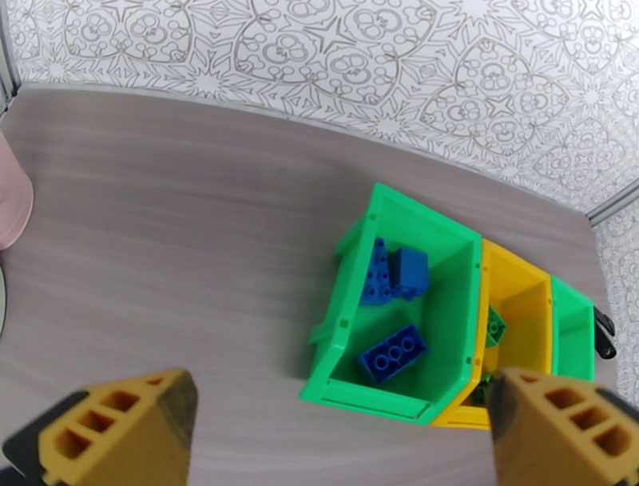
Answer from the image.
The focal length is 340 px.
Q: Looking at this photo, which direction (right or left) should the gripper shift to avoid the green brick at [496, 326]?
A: left
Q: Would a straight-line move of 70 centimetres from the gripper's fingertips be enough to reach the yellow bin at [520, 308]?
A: yes
